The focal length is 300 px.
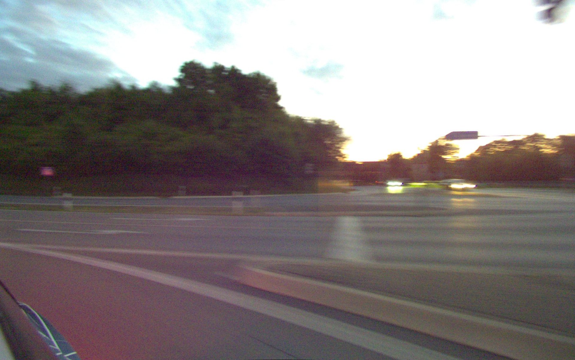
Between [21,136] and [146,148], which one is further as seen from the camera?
[21,136]

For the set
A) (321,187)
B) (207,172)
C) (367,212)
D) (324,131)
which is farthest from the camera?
(324,131)

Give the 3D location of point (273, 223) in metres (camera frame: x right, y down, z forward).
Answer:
(-0.35, 1.61, 11.11)

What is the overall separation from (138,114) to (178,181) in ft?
50.5

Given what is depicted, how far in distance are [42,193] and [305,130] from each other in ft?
129

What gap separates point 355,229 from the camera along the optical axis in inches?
366

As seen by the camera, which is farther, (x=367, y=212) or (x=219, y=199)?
(x=219, y=199)

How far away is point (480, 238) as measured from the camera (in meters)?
7.18

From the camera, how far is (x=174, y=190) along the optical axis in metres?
32.2

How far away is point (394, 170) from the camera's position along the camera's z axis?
78820 millimetres

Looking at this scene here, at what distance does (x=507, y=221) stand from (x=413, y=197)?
1320 cm

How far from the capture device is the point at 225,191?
32838 mm

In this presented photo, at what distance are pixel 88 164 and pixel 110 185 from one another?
449 centimetres

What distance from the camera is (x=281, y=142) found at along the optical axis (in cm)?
3618

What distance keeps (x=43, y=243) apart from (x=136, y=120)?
37.7m

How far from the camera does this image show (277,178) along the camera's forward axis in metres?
36.9

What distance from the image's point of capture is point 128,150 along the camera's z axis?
3299cm

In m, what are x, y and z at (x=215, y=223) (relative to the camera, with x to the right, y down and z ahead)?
(-2.56, 1.66, 11.39)

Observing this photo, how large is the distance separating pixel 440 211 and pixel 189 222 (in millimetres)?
11054

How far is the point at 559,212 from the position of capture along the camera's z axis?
1281cm

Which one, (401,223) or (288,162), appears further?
(288,162)

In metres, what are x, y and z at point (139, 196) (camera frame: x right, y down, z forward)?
(-15.13, 1.79, 31.40)

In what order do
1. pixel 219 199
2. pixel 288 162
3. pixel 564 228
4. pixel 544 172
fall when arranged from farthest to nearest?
1. pixel 544 172
2. pixel 288 162
3. pixel 219 199
4. pixel 564 228
